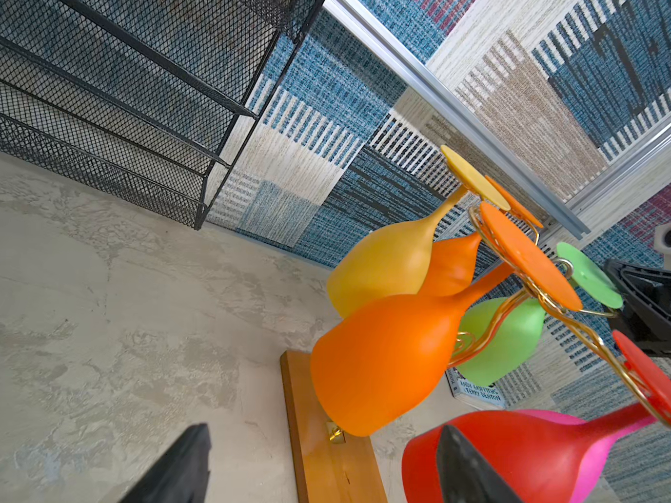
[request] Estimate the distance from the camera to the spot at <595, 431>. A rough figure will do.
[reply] roughly 196 mm
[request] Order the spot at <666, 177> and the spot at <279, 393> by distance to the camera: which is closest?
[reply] the spot at <279, 393>
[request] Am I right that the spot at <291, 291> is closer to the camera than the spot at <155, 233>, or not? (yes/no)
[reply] no
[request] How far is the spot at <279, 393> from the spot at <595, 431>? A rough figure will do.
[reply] roughly 336 mm
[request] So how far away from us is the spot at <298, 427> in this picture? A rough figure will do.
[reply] roughly 397 mm
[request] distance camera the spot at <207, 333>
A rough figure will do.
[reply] roughly 423 mm
